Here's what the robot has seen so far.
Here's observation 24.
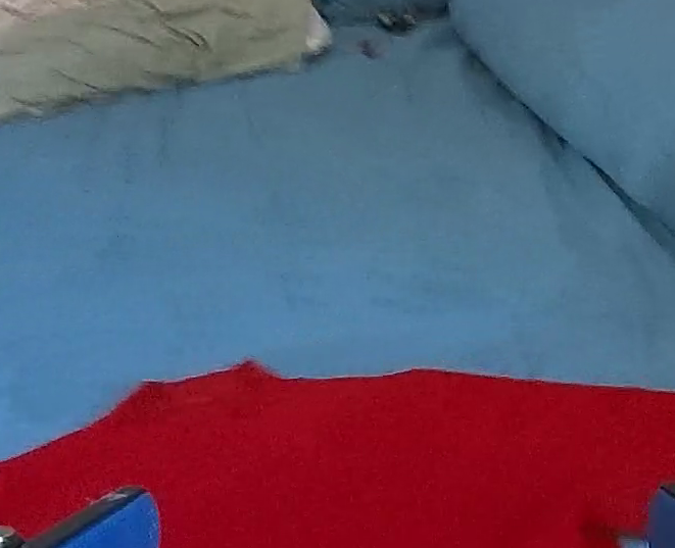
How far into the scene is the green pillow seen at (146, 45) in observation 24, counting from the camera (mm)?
1195 mm

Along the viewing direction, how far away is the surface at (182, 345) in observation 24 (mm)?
614 mm

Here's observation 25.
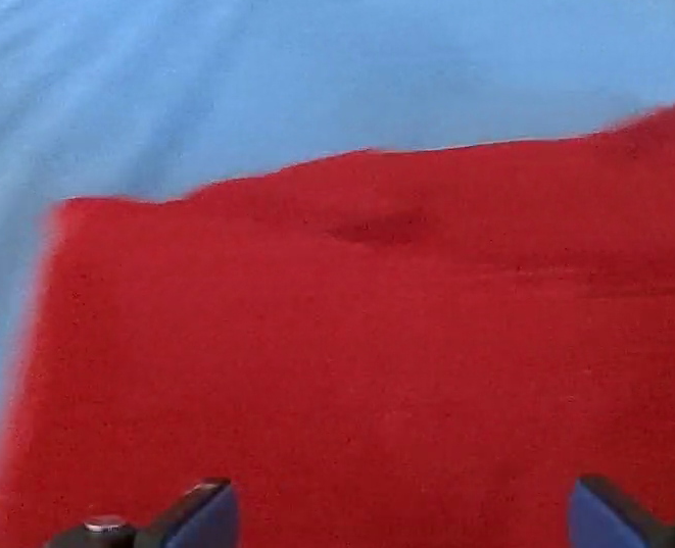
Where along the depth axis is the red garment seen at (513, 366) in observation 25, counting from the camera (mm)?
229 mm

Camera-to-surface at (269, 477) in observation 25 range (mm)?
209 mm

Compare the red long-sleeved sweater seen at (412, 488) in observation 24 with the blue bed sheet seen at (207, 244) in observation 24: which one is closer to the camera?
the red long-sleeved sweater

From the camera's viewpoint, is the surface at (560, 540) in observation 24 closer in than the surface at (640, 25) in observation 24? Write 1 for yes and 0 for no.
1

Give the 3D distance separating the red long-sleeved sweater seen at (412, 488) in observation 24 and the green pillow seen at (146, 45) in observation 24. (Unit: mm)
970 mm

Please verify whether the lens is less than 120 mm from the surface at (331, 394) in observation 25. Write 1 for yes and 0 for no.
0

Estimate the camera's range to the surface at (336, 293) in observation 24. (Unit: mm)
660 mm

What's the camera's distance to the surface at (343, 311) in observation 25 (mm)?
246 mm

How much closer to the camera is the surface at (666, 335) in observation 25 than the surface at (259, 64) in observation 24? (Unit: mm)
986 mm

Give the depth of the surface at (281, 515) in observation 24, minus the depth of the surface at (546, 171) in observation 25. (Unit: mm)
159 mm

